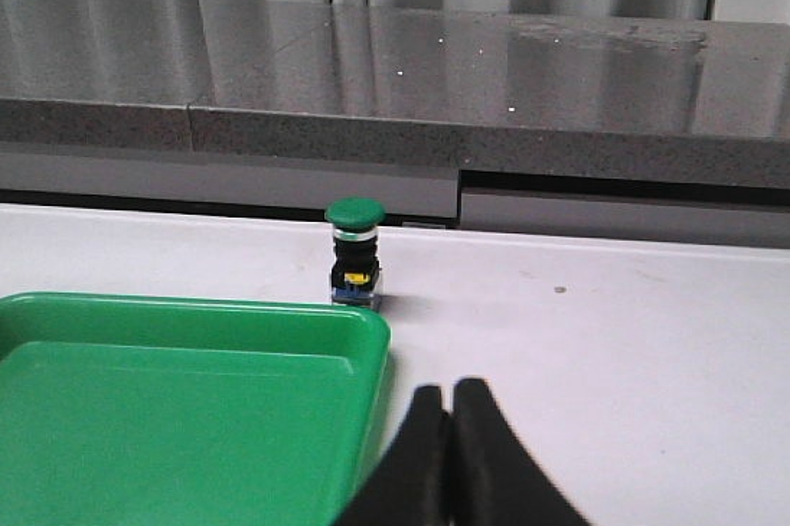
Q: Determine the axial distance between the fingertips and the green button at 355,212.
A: 0.342 m
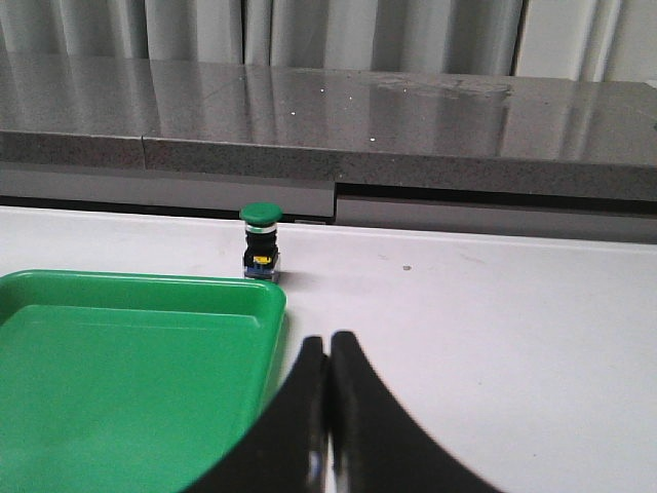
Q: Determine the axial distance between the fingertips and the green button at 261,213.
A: 0.342 m
